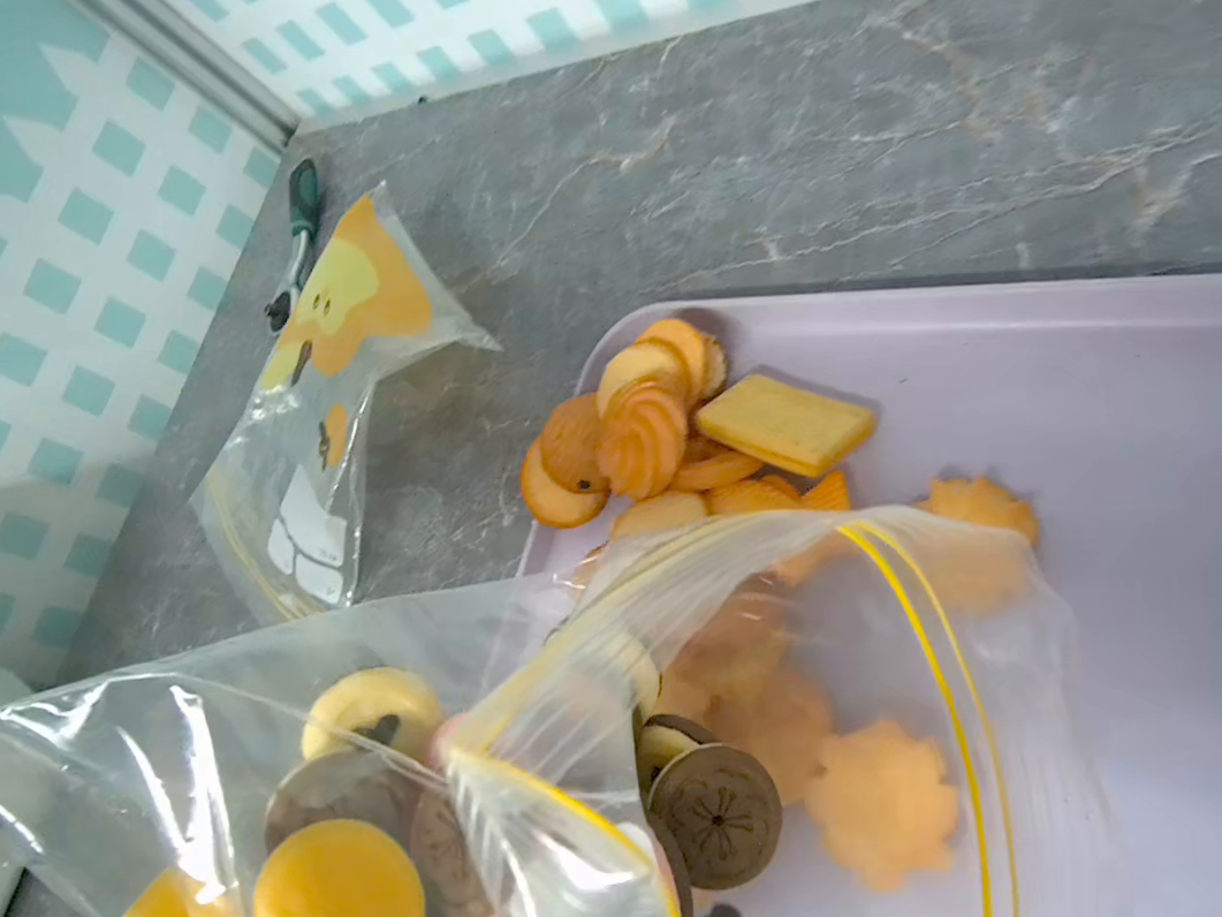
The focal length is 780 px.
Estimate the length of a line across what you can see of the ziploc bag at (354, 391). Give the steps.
Real size ≈ 20.3 cm
Endpoints: (237, 590), (428, 267)
Apparent size = sqrt((428 - 237)^2 + (590 - 267)^2) = 375 px
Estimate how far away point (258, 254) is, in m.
0.623
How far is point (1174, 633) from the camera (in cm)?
20.6
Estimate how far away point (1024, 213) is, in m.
0.270
